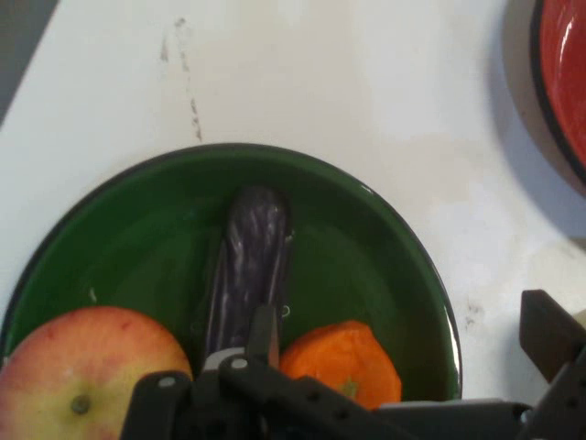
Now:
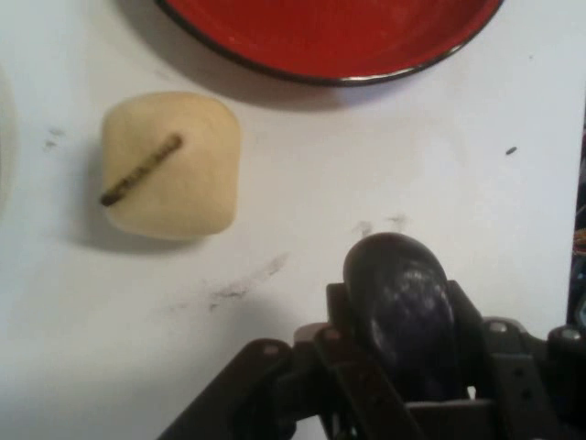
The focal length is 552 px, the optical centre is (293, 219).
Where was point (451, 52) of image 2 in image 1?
out of view
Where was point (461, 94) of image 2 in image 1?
out of view
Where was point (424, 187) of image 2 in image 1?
out of view
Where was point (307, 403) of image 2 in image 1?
moved
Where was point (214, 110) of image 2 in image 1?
out of view
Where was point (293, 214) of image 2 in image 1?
out of view
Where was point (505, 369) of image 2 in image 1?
on the gripper
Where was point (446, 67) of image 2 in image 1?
out of view
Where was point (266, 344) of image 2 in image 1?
on the gripper
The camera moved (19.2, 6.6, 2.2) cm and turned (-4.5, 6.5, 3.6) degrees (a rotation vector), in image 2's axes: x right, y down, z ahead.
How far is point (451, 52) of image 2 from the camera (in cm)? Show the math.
Match in image 1: out of view, so can't triangulate
Depth ≈ 30.5 cm
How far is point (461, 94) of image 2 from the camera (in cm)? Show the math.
Match in image 1: out of view, so can't triangulate
Depth ≈ 33.8 cm
